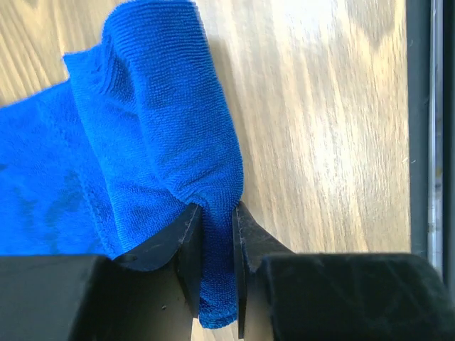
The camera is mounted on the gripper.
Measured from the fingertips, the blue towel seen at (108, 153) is 64 mm away.
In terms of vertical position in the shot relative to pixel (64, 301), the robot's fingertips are further up.
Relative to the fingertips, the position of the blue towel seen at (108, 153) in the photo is higher.
